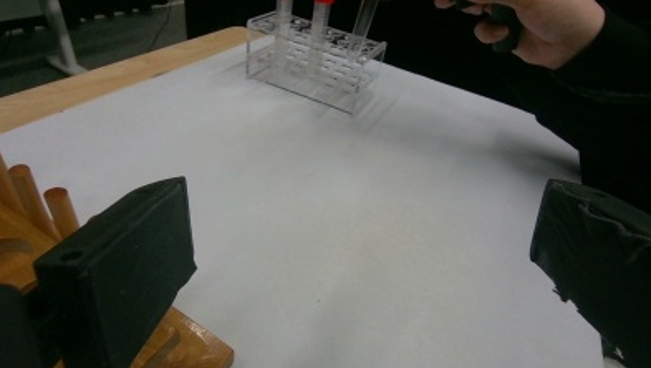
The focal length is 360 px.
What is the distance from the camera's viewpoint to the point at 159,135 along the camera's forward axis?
351 mm

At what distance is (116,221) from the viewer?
0.066 m

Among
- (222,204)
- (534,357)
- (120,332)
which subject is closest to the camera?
(120,332)

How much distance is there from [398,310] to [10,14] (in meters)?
1.827

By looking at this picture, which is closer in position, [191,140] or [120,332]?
[120,332]

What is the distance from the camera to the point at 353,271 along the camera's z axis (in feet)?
0.868

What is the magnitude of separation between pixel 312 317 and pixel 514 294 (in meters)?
0.156

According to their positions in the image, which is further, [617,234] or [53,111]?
[53,111]

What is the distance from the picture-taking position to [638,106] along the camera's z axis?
0.323 metres

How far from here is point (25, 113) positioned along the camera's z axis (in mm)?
377

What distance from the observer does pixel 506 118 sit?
499 millimetres

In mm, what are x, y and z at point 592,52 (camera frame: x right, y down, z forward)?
(232, -115, 308)

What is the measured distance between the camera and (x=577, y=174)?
41.4 centimetres

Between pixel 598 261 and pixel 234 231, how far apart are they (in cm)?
24.1

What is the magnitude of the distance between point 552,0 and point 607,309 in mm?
307

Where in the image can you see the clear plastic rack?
(317, 58)

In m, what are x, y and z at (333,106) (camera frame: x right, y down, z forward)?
(0.010, -0.095, 0.444)

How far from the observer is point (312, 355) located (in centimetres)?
21.4
